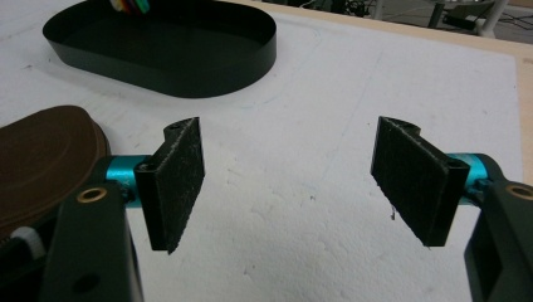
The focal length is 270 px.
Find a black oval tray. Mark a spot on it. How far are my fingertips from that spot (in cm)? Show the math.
Where the fingertips would meet: at (287, 166), depth: about 11.2 cm
Black oval tray: at (195, 53), depth: about 32.0 cm
Forward = object depth - fingertip depth = 32.0 - 11.2 = 20.8 cm
Right of the fingertips: about -9.2 cm
Down from the fingertips: about -12.0 cm
Straight-line distance = sqrt(forward^2 + right^2 + down^2) = sqrt(20.8^2 + (-9.2)^2 + (-12.0)^2) = 25.7 cm
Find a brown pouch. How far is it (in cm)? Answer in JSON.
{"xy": [54, 142], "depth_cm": 19.4}
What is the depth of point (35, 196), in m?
0.164
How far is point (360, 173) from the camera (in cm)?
19.4
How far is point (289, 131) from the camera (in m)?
0.226
